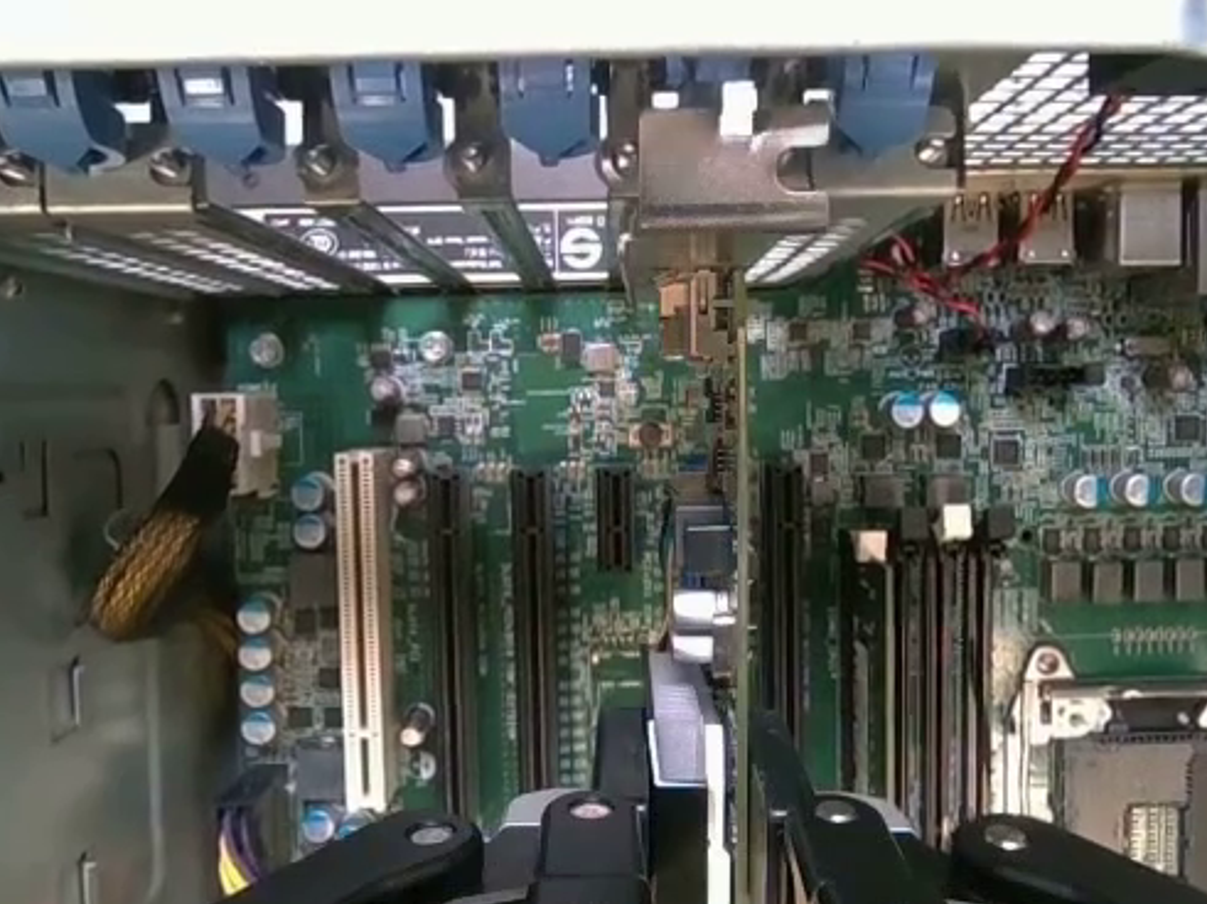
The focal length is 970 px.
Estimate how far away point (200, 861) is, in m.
0.229
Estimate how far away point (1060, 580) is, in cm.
23.4
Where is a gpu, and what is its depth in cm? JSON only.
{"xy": [701, 590], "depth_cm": 14.5}
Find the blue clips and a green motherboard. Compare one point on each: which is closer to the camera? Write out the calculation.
Blue clips: pixel (384, 106), depth: about 11.5 cm
Green motherboard: pixel (522, 372), depth: about 23.9 cm
Compare the depths: 11.5 < 23.9
Closer to the camera: blue clips
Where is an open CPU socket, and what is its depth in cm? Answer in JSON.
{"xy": [1159, 787], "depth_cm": 24.2}
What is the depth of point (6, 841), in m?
0.162
